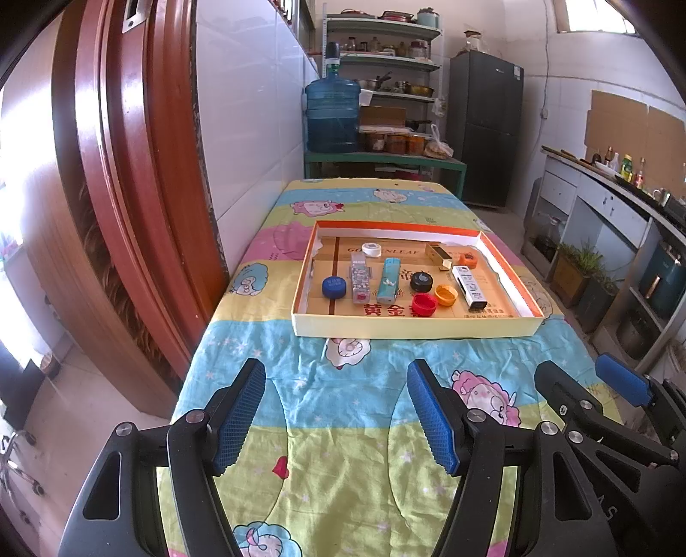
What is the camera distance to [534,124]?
4.887 feet

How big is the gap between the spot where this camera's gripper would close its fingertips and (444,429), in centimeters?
7.0

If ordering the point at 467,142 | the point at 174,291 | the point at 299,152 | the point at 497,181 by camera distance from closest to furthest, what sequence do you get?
the point at 174,291, the point at 299,152, the point at 467,142, the point at 497,181

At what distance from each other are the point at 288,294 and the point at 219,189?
18.6cm

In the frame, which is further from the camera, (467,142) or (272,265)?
(467,142)

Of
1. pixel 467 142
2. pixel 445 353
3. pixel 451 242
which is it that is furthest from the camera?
pixel 467 142

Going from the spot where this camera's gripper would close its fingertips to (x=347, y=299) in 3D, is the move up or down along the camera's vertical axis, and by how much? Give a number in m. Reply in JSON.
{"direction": "up", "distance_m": 0.028}

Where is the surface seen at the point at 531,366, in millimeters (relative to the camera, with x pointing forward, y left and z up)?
(234, -218, -83)

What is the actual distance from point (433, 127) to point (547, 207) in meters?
0.88

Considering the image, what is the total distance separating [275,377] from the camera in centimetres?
23.6

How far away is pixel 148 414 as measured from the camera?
668 millimetres

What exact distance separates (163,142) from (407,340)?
0.33 metres

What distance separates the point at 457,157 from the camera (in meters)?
1.89

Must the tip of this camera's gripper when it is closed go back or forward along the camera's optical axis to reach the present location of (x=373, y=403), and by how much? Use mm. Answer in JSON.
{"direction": "forward", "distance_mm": 86}

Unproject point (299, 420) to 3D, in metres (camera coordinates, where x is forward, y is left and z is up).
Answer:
(0.203, 0.032, -0.107)

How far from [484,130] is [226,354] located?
7.906 ft

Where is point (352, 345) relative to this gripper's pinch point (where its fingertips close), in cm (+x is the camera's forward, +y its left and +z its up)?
(13.7, -1.4, -1.8)

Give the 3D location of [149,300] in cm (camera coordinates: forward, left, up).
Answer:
(29.9, 26.1, -0.9)

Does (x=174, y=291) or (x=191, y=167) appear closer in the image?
(x=191, y=167)

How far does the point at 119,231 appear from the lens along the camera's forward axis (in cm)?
23.2

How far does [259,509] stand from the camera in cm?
14.0

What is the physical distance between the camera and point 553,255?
1187mm

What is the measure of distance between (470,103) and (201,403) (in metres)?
2.41

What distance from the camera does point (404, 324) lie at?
0.26 metres

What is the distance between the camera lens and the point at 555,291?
113.1 cm

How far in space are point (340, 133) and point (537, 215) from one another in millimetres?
1311
